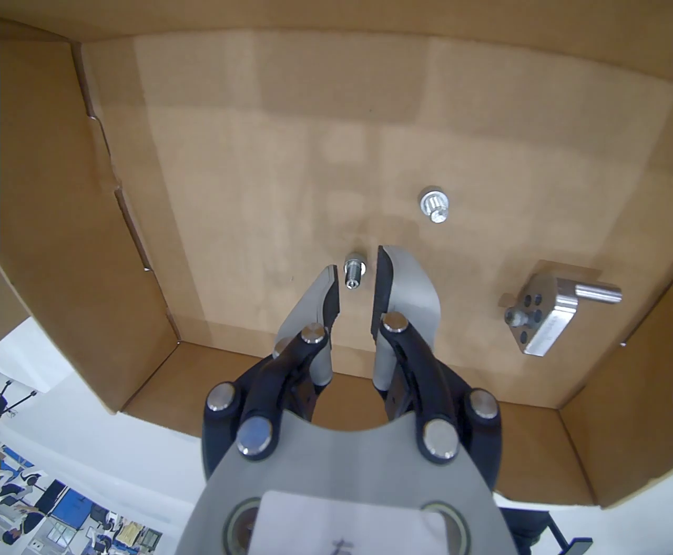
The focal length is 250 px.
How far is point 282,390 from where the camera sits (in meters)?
0.070

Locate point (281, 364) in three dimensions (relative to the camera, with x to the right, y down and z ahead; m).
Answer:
(-0.019, 0.030, 0.077)

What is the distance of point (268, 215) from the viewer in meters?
0.130

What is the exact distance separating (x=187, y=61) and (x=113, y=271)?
11.8 cm

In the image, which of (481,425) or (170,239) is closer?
(481,425)

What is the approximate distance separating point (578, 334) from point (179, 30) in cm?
24.9

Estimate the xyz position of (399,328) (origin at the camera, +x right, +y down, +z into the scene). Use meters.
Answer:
(0.020, 0.021, 0.088)

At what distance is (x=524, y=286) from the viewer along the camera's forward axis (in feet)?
0.428

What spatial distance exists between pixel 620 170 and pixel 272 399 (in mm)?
156

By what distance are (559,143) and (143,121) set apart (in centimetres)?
18.4

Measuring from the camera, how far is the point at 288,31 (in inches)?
3.52

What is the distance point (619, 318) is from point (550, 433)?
9.3 centimetres

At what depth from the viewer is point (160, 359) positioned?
182 mm

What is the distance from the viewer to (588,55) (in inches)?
3.09

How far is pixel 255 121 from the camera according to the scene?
0.107m

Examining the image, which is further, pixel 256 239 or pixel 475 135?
pixel 256 239

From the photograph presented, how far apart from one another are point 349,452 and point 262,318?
0.128 m

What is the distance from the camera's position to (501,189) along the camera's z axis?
10.8 cm

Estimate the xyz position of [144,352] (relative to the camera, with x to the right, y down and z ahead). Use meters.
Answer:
(-0.139, 0.060, 0.167)

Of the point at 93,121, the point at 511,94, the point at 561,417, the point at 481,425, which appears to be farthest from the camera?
the point at 561,417

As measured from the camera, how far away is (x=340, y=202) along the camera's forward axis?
12.1 centimetres

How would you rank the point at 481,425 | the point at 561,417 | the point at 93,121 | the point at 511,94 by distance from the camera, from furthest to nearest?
the point at 561,417
the point at 93,121
the point at 511,94
the point at 481,425

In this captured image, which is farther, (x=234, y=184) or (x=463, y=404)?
(x=234, y=184)
